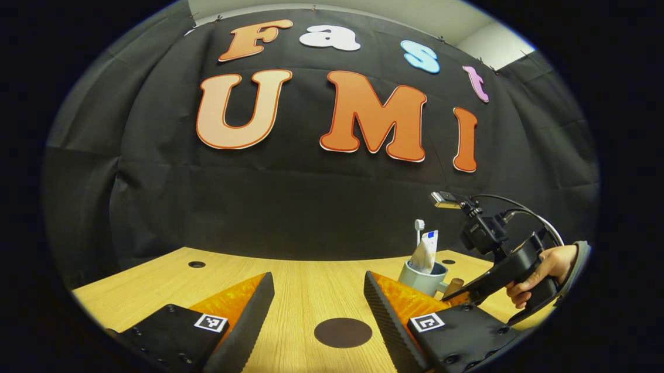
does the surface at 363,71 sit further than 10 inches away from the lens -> yes
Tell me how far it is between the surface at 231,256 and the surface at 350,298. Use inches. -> 16.4 inches
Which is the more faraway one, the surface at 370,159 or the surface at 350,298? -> the surface at 370,159
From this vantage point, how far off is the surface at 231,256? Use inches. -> 20.6 inches
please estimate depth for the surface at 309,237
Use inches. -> 22.6 inches
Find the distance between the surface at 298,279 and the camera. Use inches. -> 17.4 inches
